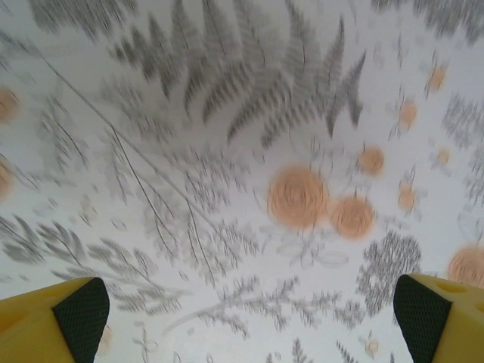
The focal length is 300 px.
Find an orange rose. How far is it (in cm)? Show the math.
Location: (298, 197)
Endpoints: (274, 179), (321, 218)
Apparent size = √((321 − 274)² + (218 − 179)²) = 61 px
Actual size ≈ 4.1 cm
Depth = focal length × actual size ÷ apparent size = 300 × 4.1 ÷ 61 = 20.2 cm
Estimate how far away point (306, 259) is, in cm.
18.9
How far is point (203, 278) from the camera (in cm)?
17.6
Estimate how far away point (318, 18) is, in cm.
18.8
